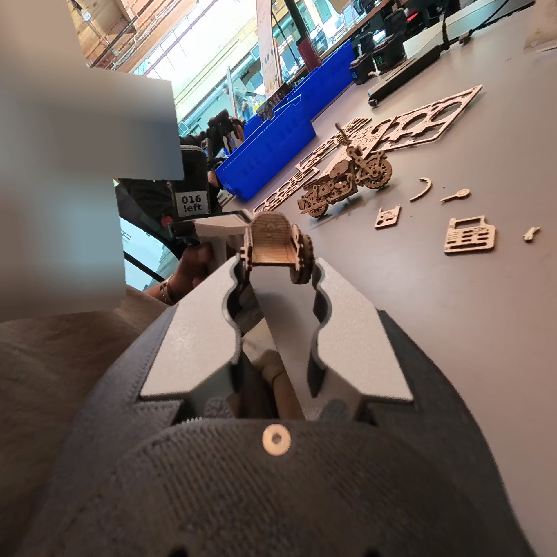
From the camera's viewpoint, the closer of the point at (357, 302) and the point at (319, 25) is the point at (357, 302).
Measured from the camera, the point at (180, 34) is 15ft away.
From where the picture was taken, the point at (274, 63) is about 4ft away.
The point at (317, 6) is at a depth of 13ft.
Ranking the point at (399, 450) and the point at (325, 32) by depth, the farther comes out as the point at (325, 32).
